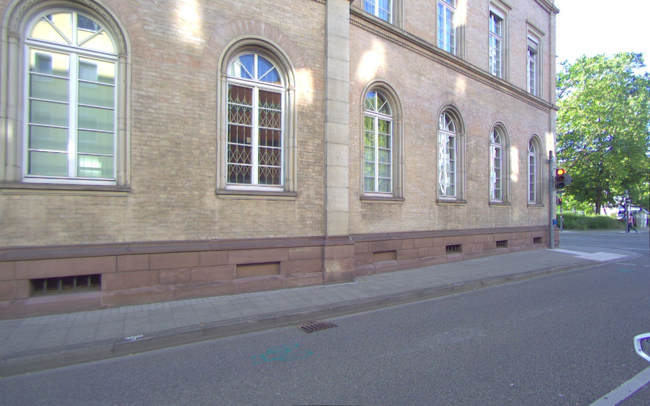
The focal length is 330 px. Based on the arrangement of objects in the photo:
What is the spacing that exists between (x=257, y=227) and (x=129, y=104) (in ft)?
9.38

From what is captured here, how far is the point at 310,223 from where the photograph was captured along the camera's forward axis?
683 cm

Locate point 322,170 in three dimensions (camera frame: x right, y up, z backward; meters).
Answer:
(-0.10, 0.70, -6.93)

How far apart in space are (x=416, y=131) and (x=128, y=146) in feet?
22.7

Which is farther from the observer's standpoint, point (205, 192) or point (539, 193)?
point (539, 193)

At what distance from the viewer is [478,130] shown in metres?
11.2

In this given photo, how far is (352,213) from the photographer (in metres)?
7.71

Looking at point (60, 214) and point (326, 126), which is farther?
point (326, 126)

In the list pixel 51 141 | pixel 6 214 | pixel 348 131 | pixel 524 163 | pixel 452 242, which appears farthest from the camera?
pixel 524 163

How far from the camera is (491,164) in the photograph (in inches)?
478

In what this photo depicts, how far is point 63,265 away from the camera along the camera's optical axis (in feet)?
15.9

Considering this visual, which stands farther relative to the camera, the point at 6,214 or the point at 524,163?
the point at 524,163

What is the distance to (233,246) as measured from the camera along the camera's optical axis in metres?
6.00

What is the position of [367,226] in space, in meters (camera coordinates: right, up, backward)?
(0.96, -0.48, -8.00)

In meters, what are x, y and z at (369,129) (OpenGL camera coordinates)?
(1.06, 1.86, -8.45)

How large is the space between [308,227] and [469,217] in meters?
6.43

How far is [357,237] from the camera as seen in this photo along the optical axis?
772 centimetres

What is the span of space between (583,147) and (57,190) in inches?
1432

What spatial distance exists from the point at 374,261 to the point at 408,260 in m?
1.22

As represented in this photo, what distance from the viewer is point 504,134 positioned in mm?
12409

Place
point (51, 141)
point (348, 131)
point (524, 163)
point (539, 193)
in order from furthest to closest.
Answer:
point (539, 193) > point (524, 163) > point (348, 131) > point (51, 141)

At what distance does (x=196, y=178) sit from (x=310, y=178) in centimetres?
220

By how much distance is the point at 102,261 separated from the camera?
5018 mm
